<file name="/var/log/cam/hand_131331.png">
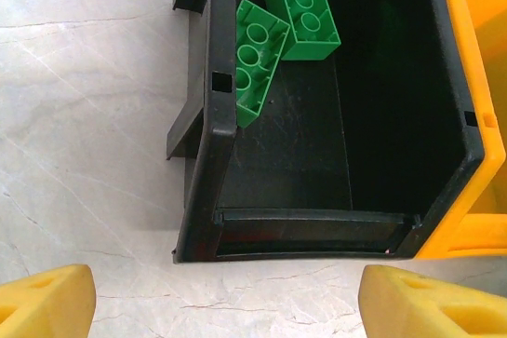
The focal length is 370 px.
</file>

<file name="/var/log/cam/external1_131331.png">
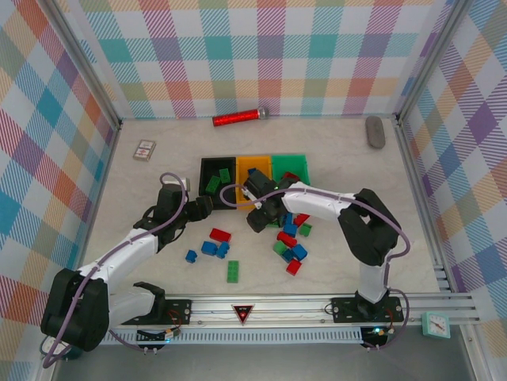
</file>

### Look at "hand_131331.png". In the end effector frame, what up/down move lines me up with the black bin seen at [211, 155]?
up: 0.02 meters

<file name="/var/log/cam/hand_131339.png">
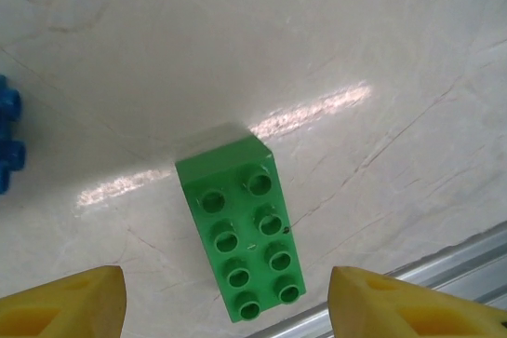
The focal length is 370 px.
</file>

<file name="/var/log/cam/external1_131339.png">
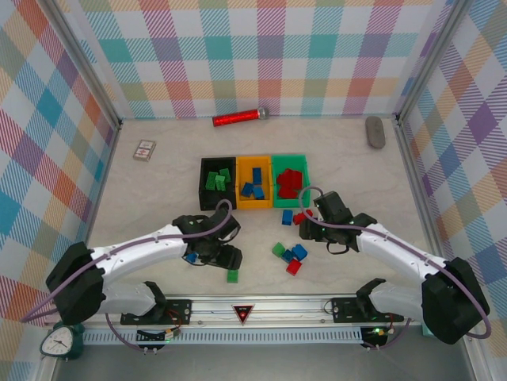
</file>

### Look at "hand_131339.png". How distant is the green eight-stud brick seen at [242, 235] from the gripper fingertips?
about 0.04 meters

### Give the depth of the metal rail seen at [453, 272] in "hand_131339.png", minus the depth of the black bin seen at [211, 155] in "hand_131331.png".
0.07 meters

